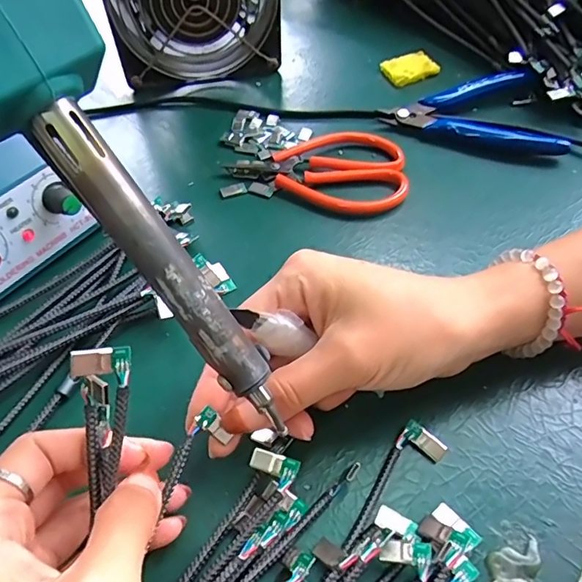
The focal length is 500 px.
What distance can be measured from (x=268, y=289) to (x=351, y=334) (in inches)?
1.52

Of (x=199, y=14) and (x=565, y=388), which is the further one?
(x=199, y=14)

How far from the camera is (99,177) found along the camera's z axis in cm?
12.4

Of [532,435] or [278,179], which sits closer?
[532,435]

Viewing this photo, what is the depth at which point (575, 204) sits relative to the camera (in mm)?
307

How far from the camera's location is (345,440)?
0.749 feet

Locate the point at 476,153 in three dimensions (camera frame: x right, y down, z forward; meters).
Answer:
(0.123, -0.091, 0.332)

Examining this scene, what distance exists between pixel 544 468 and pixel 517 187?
6.78 inches

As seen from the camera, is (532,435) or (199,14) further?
(199,14)

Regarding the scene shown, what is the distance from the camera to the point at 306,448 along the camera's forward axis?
225mm

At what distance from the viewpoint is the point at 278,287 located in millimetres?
199

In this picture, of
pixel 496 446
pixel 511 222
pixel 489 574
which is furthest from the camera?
pixel 511 222

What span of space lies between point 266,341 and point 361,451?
0.232 ft

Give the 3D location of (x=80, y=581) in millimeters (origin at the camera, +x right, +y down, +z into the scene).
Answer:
(-56, 77, 133)

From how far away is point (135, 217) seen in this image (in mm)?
126

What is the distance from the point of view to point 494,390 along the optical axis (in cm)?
23.8

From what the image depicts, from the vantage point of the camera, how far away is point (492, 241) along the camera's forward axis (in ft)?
0.938

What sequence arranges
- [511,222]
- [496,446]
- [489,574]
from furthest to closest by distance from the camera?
[511,222] → [496,446] → [489,574]

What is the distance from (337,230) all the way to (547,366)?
13.4 centimetres

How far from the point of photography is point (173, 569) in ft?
0.643

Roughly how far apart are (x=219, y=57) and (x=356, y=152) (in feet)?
0.432

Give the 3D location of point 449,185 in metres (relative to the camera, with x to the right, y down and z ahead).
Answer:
(0.099, -0.066, 0.313)

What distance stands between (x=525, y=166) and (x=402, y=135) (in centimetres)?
8.2
